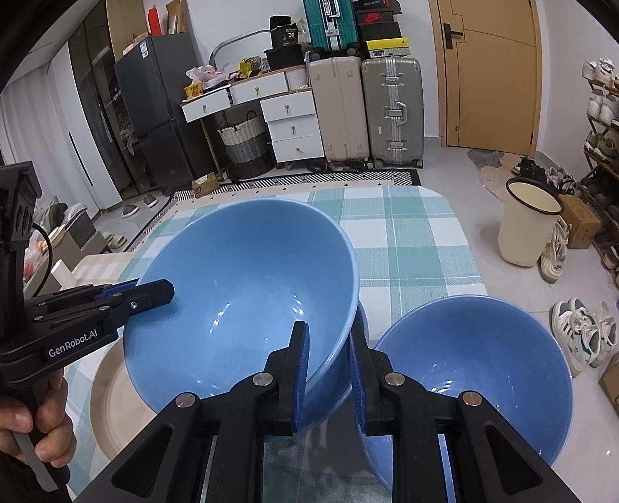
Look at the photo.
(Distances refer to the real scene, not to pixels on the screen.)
### Please determine how far apart pixel column 330, row 51 and pixel column 299, row 103 are.
It's about 0.45 m.

### Tell me the distance from the camera to pixel column 299, row 103.
Around 1.55 m.

### How far away does pixel column 292, row 290 sit from the point where this was shot?
0.22 m from the camera.

### Range to pixel column 374, row 424?
It's 0.06 m away.

